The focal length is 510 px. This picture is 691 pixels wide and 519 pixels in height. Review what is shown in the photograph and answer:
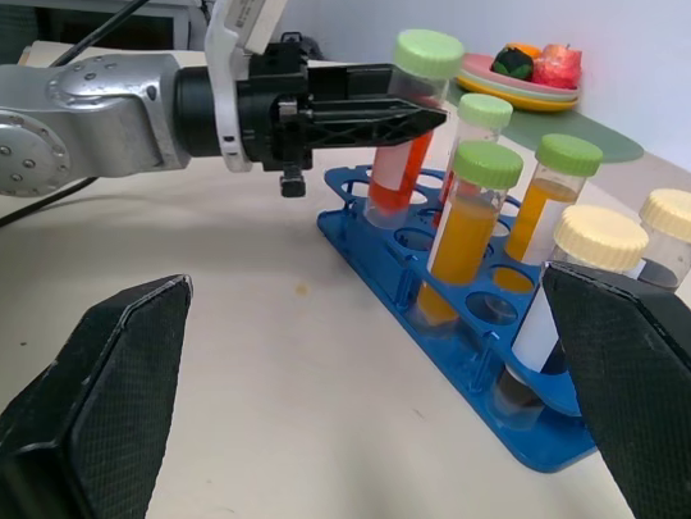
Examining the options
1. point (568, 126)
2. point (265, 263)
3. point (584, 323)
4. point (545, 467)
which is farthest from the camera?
point (568, 126)

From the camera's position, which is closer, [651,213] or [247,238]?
[651,213]

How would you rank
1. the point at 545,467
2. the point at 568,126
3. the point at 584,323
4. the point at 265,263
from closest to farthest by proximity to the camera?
1. the point at 584,323
2. the point at 545,467
3. the point at 265,263
4. the point at 568,126

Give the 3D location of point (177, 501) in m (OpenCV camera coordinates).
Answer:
(-0.067, 0.097, 0.200)

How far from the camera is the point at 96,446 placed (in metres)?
0.06

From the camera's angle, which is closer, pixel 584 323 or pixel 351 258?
pixel 584 323

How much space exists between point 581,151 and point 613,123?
1.870 feet

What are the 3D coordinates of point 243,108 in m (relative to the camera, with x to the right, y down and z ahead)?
(-0.051, -0.076, 0.252)

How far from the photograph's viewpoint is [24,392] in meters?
0.06

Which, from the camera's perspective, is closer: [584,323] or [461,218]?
[584,323]

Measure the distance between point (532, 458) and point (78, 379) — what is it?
0.24 meters

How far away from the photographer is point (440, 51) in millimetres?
257

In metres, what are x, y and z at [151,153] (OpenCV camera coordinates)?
(-0.102, -0.056, 0.262)

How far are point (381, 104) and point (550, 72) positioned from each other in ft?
2.00

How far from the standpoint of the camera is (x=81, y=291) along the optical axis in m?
0.28

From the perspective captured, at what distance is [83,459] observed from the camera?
5.7 cm

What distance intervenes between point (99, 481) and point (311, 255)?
0.30m

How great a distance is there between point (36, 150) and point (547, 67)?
2.413 ft

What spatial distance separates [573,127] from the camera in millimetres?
748

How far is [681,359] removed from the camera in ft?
0.22

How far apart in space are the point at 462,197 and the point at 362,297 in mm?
107

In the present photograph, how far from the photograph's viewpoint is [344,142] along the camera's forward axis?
0.886ft

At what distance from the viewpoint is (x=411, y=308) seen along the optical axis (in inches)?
12.24
